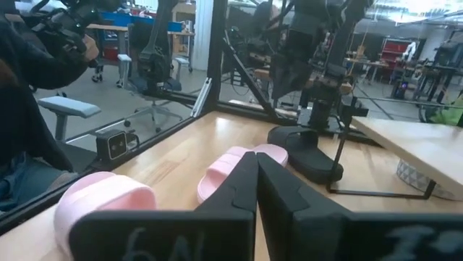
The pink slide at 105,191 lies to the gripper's left.
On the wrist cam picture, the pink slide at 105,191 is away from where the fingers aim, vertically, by 10.4 cm down.
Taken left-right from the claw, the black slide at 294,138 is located 13.4 cm right.
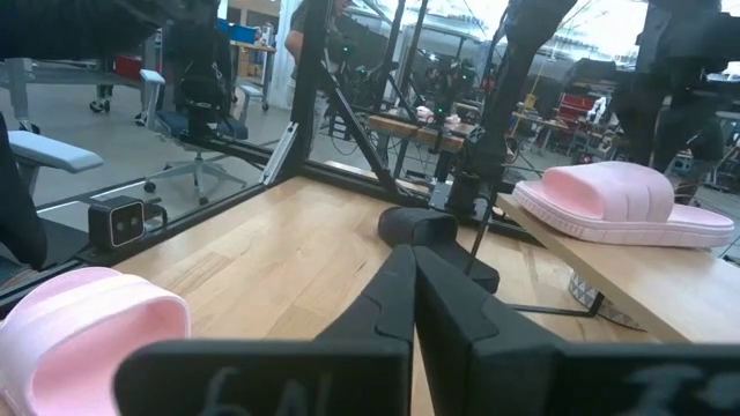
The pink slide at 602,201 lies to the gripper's right.
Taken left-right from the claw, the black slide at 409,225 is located 4.7 cm right.
